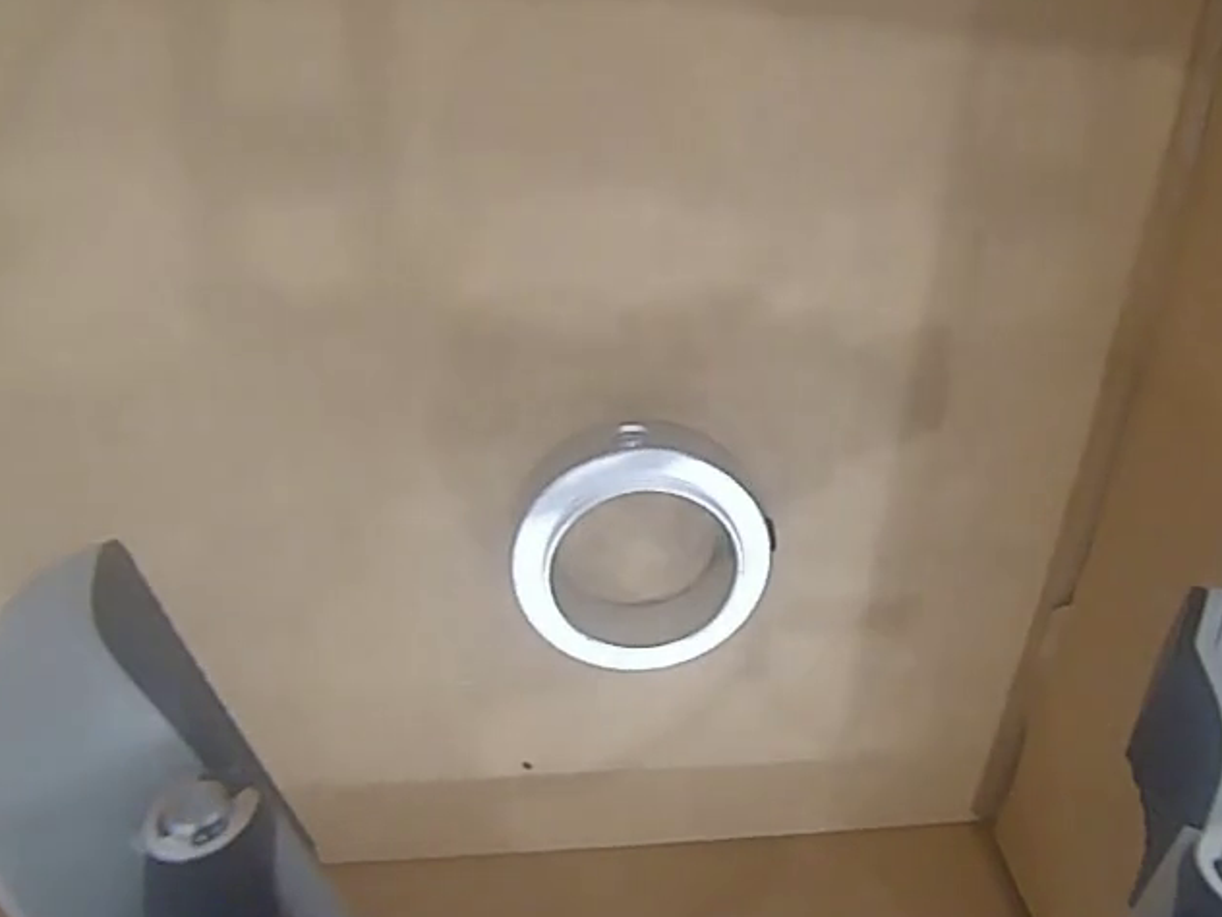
From the washer at pixel (x=625, y=459), in which camera directions and by how much does the box at pixel (x=178, y=47) lie? Left/right, up/down, forward/back please.
1) left 6.3 cm, down 5.8 cm, back 3.5 cm 2) left 6.3 cm, up 5.8 cm, back 3.5 cm 3) right 6.3 cm, up 5.8 cm, back 3.5 cm 4) right 6.3 cm, down 5.8 cm, back 3.5 cm
2
Is the washer too wide to grasp if the fingers open to 2.2 cm?
1) No 2) Yes
2
